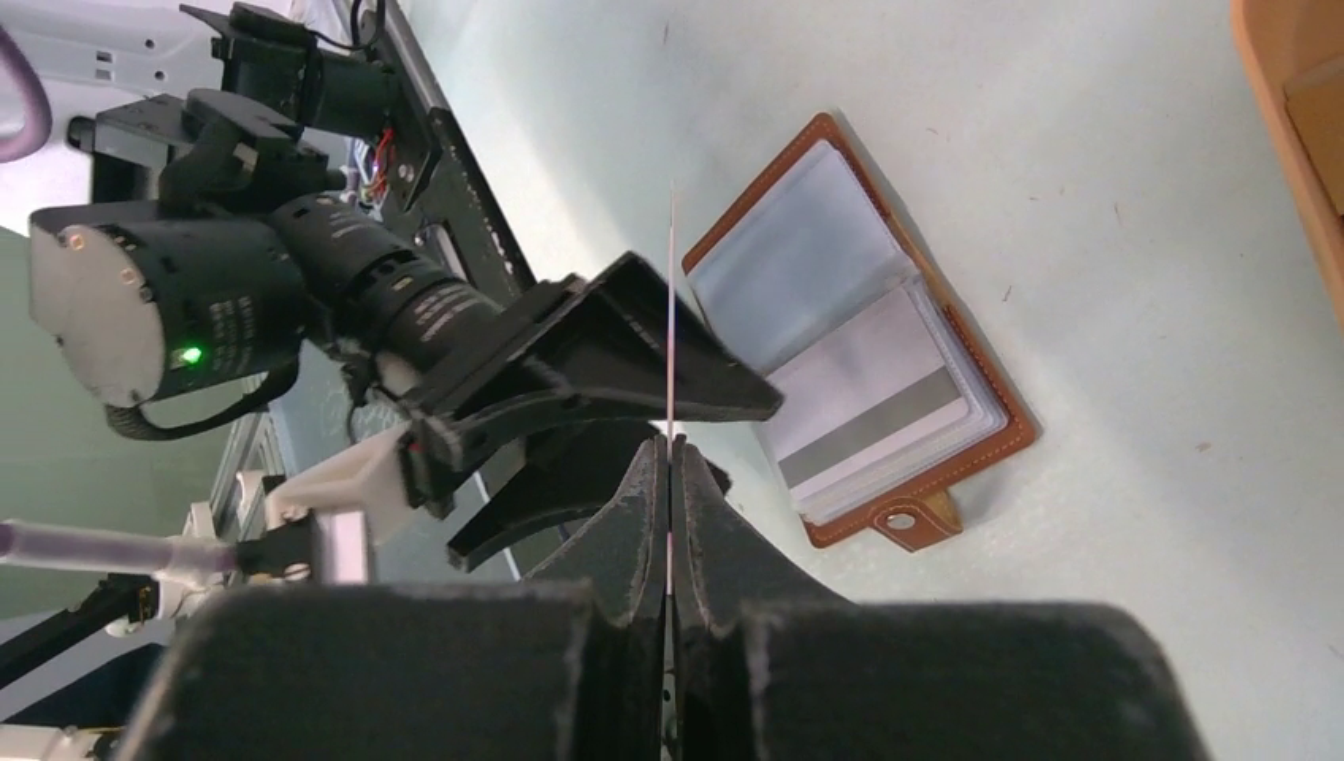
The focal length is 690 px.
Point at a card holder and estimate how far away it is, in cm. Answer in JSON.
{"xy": [813, 278], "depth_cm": 28.7}
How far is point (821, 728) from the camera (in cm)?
2.9
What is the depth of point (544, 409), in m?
0.214
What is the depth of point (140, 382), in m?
0.200
